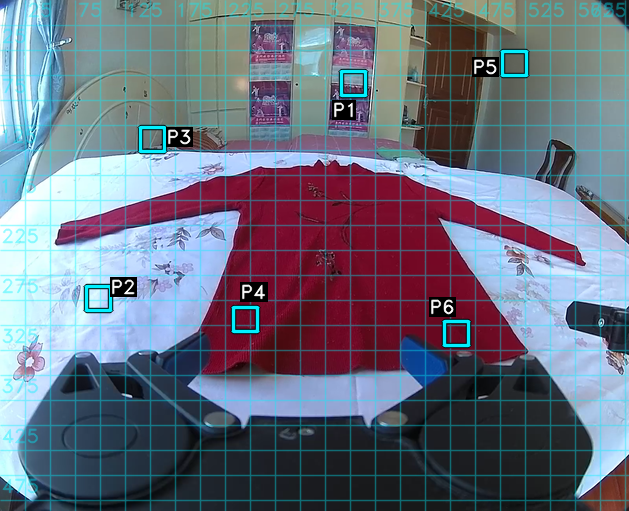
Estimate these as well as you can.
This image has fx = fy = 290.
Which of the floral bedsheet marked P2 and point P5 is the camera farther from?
point P5

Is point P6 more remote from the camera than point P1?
no

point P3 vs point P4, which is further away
point P3

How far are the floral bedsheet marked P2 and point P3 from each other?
5.9 feet

